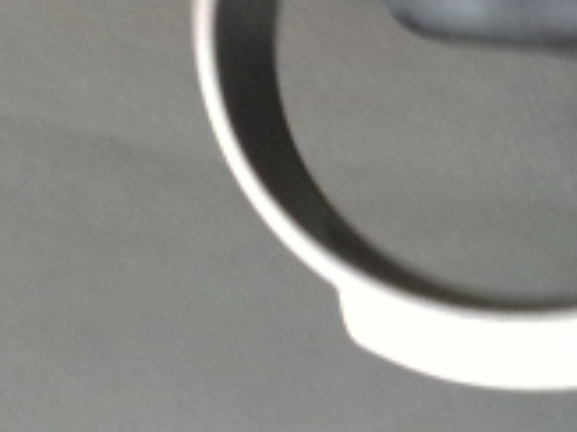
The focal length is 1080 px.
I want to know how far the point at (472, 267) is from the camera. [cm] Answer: 41.7 centimetres.
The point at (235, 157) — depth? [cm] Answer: 19.9 centimetres.
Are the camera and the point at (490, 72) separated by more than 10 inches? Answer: Yes.
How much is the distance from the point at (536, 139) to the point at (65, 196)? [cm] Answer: 20.0 centimetres.
